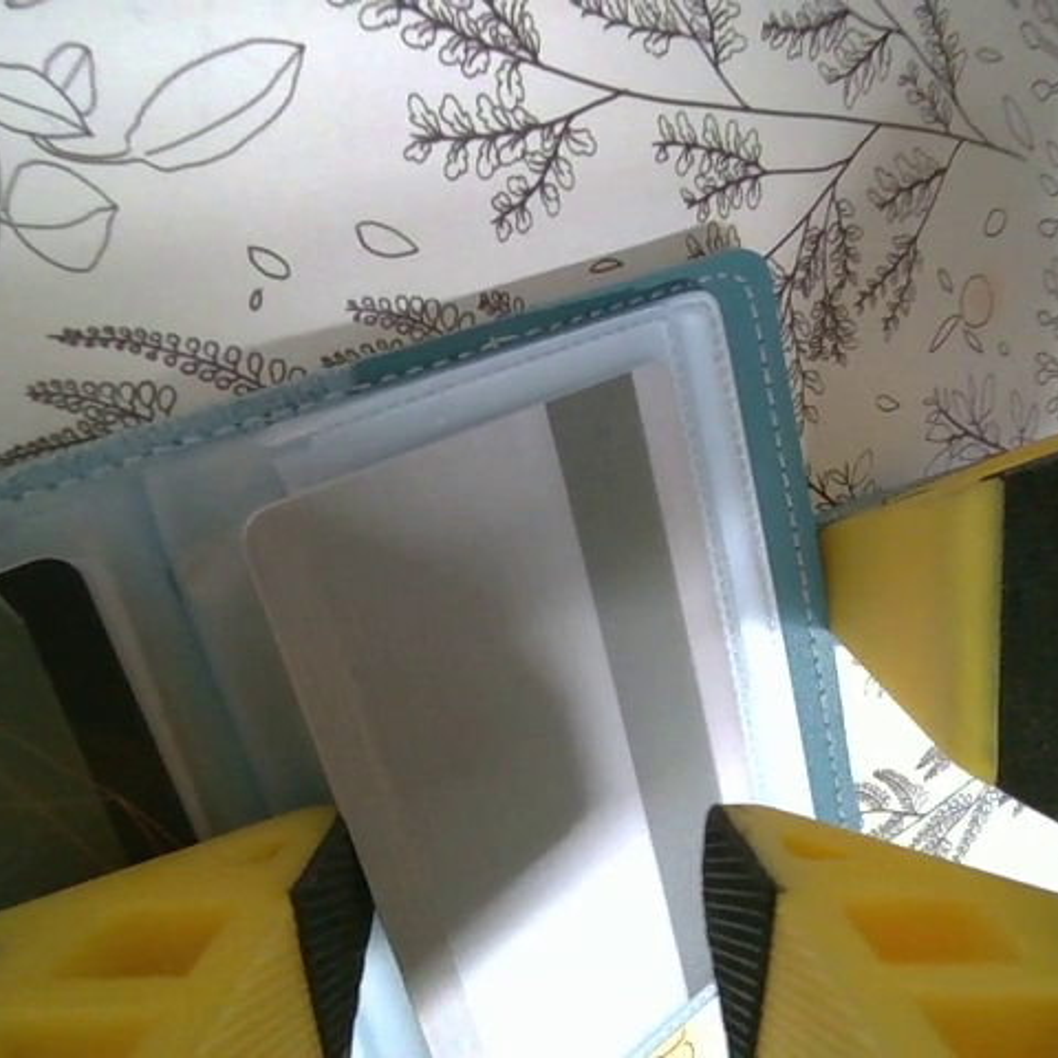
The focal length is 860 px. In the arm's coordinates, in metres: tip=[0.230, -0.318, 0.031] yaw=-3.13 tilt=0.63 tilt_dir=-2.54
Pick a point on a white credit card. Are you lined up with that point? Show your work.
White credit card: at (470, 706)
Going straight down, the gripper lands at: (494, 812)
Error right in the picture ~ -0.004 m
Error up in the picture ~ 0.014 m
Picture right, in the arm's axes = (cos(yaw), sin(yaw)) = (cos(-3.13), sin(-3.13)) = (-1.000, -0.012)
Picture up, in the arm's axes = (-sin(yaw), cos(yaw)) = (0.012, -1.000)
Move = error right * picture right + error up * picture up = -0.004 * (-1.000, -0.012) + 0.014 * (0.012, -1.000) = (0.004, -0.014) m
Goal = tip + move = (0.230, -0.318) + (0.004, -0.014) = (0.234, -0.332) m
Distance to move = sqrt(0.004**2 + (-0.014)**2) = 0.015 m
Lined up (within 0.02 m)? 0.015 < 0.02, so yes
